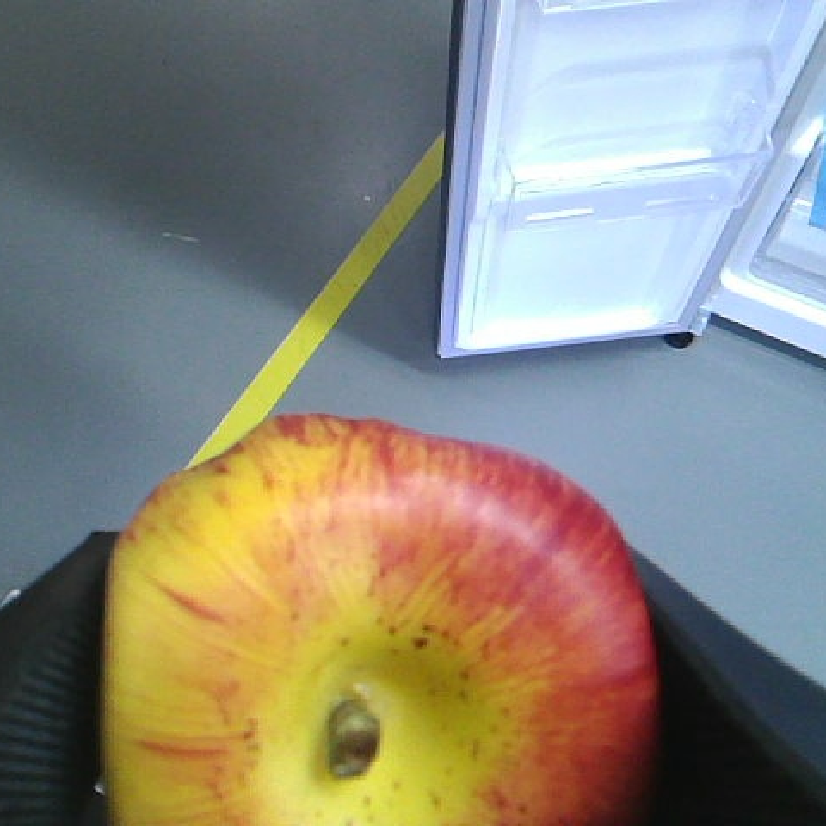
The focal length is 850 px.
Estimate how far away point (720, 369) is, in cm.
133.4
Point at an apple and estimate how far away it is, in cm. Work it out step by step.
Position in the image: (379, 623)
Endpoints: (105, 620), (647, 620)
Apparent span = 647 - 105 = 542 px
Real span: about 6.0 cm
Distance from the camera = focal length * real span / apparent span = 850 * 6.0 / 542 = 9.4 cm
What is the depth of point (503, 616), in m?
0.095
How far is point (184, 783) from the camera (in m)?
0.089
